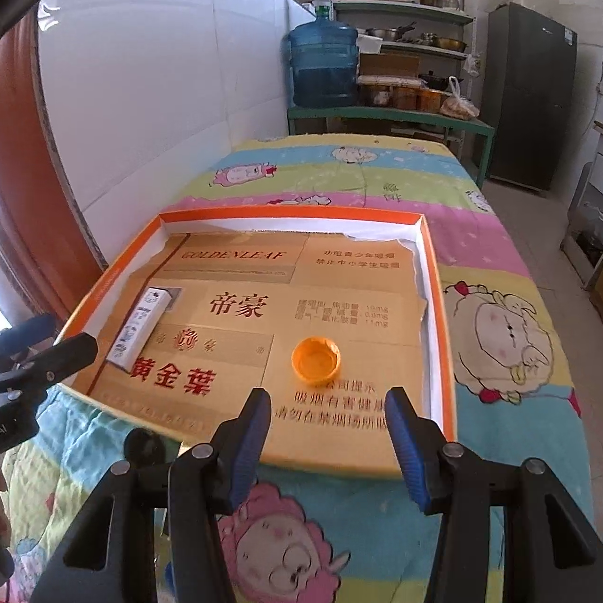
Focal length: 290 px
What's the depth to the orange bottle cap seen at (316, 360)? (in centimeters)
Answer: Approximately 18.5 cm.
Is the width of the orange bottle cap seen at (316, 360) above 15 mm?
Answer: Yes
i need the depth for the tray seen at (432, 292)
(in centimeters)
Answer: About 20.4 cm from the camera.
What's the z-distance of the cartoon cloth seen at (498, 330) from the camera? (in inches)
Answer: Somewhere near 8.2 in.
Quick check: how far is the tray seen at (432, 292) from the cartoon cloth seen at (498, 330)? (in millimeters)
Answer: It comes to 67 mm.
